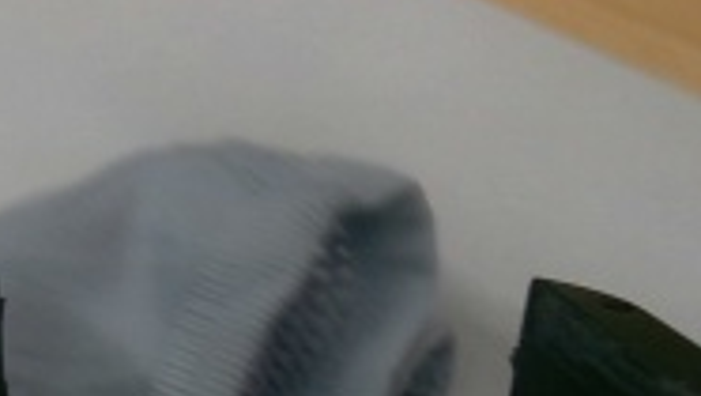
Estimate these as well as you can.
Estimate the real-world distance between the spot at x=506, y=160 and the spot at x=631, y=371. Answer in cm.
about 11.3cm
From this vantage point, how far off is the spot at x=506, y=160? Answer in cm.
about 19.4cm
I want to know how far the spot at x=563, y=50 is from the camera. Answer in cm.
about 21.5cm
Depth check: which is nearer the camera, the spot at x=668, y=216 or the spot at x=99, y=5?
the spot at x=668, y=216
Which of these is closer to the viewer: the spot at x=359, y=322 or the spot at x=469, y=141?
the spot at x=359, y=322
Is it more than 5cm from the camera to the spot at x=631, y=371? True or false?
true
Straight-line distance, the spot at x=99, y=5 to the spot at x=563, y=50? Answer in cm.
about 11.7cm
